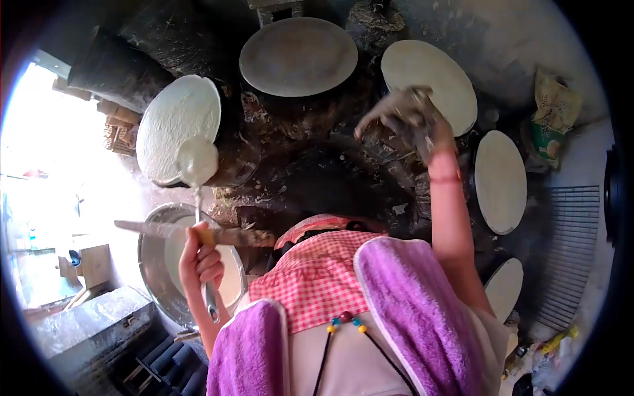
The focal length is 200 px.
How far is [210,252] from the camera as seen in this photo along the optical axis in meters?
0.294

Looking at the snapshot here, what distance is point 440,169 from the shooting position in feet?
1.002

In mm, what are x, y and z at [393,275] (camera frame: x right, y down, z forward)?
(99, 95, 216)

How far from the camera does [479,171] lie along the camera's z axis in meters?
0.491

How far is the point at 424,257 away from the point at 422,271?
3.4cm

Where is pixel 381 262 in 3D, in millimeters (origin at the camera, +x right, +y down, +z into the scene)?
(91, 86, 242)

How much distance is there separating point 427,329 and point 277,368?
0.507ft

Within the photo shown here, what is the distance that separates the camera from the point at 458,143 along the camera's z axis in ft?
2.059

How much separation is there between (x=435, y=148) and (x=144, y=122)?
2.922 feet

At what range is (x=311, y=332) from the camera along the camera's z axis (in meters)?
0.187

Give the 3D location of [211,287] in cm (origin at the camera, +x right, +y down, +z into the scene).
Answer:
(-16.0, 14.7, 27.5)

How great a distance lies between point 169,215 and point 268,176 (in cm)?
77.6

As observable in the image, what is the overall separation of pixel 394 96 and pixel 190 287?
535 millimetres

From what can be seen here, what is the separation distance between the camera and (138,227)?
11.84 inches

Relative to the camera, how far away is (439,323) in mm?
136

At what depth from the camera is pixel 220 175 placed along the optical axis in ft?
2.416

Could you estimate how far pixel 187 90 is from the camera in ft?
1.702
